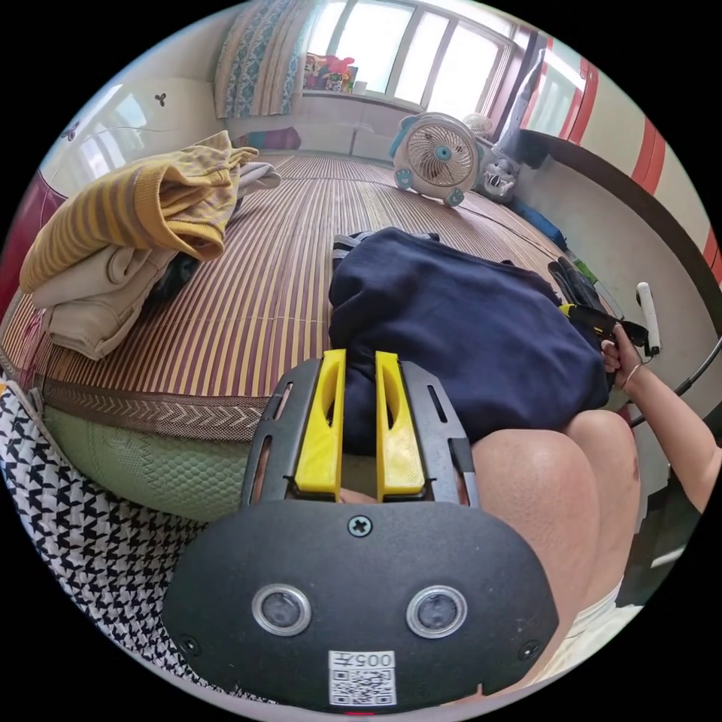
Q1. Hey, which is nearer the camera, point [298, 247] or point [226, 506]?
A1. point [226, 506]

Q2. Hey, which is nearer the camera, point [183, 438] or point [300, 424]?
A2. point [300, 424]

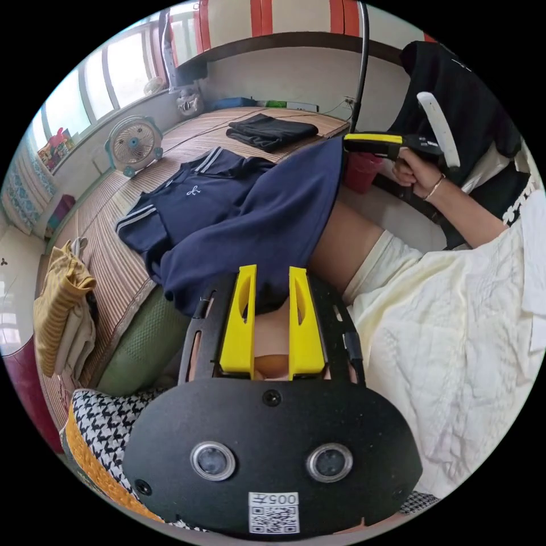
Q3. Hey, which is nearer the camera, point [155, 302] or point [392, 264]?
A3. point [392, 264]

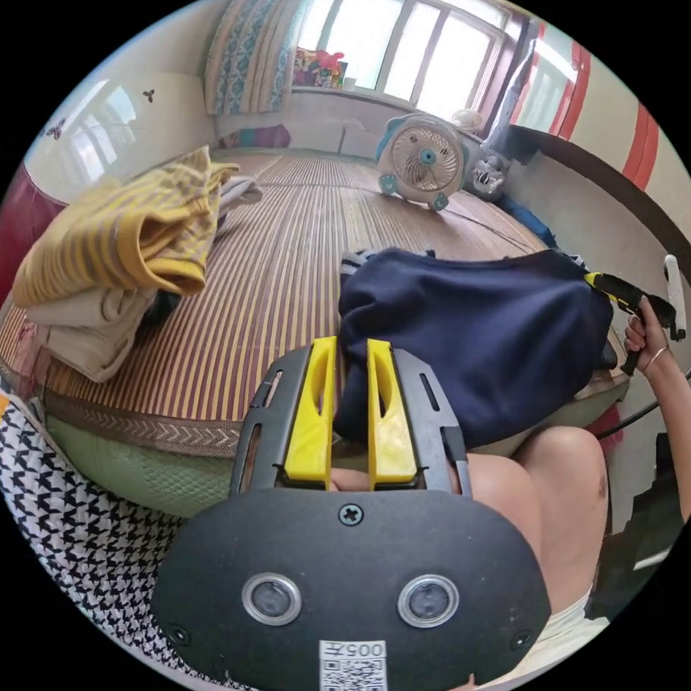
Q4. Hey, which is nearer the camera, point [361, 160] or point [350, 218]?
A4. point [350, 218]

